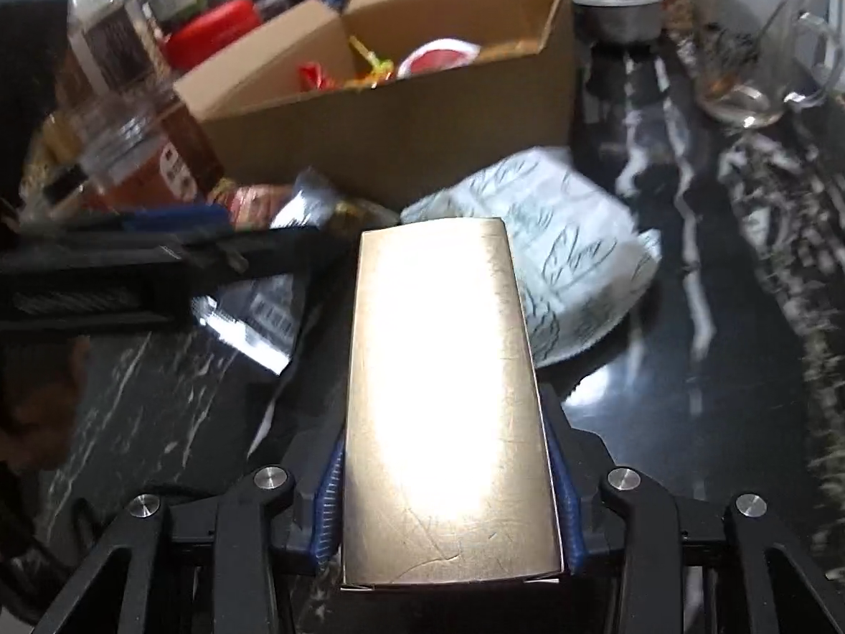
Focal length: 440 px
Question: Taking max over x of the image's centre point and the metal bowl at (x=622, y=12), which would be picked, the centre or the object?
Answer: the object

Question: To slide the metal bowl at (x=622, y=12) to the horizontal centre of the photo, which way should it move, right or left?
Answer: left

